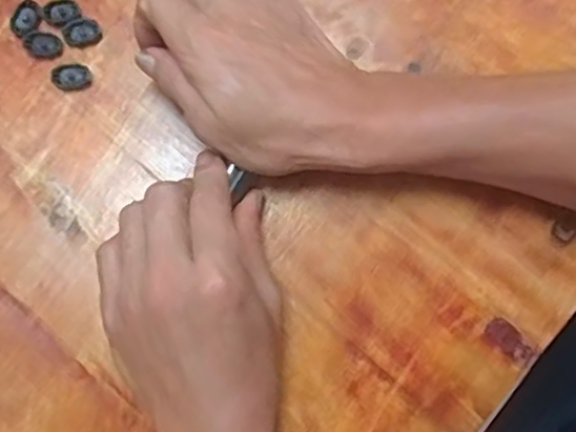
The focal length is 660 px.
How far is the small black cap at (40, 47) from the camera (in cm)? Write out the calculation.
Endpoints: (23, 46), (64, 46)
True size: about 2.4 cm
Size in pixels = 64 - 23 = 41 px
Depth = focal length * true size / size in pixels = 660 * 2.4 / 41 = 38.6 cm
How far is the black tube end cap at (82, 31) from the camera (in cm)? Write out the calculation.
Endpoints: (62, 33), (102, 33)
True size: about 2.4 cm
Size in pixels = 102 - 62 = 40 px
Depth = focal length * true size / size in pixels = 660 * 2.4 / 40 = 39.6 cm
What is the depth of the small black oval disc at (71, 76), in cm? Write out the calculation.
Endpoints: (50, 78), (93, 78)
True size: about 2.5 cm
Size in pixels = 93 - 50 = 43 px
Depth = focal length * true size / size in pixels = 660 * 2.5 / 43 = 38.4 cm
